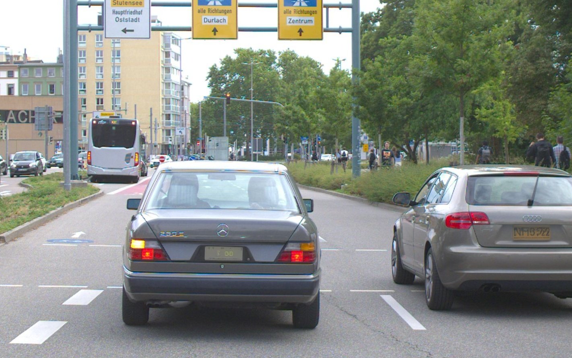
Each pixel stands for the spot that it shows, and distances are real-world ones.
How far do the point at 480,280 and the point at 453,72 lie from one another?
19.1 m

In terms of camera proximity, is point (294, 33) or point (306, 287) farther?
point (294, 33)

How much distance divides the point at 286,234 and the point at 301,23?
42253 millimetres

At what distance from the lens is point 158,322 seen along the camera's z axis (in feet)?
38.9

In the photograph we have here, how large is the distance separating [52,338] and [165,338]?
887 mm

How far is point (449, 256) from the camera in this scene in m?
13.5

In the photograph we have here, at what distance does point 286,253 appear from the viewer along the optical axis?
34.8 feet

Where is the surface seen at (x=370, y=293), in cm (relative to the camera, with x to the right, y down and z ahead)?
(92, 125, 1514)

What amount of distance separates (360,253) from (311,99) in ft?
174

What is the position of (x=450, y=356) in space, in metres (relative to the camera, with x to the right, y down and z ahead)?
(1.26, 1.35, 10.66)

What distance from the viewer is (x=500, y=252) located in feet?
41.7

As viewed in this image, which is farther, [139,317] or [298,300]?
[139,317]

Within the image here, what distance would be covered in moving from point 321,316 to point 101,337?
71.4 inches

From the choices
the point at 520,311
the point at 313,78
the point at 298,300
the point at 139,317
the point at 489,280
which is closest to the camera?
the point at 298,300

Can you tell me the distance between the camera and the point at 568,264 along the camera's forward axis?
1256cm

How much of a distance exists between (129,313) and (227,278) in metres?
2.35

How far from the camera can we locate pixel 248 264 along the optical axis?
10.5 meters

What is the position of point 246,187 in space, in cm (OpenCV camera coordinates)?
(-31, 6, 1081)

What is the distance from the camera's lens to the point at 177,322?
12146 millimetres

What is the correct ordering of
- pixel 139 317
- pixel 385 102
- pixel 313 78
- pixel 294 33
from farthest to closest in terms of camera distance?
pixel 313 78, pixel 294 33, pixel 385 102, pixel 139 317

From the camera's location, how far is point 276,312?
1069 centimetres

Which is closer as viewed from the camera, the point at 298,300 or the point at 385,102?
the point at 298,300

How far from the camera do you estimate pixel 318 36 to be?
172 ft
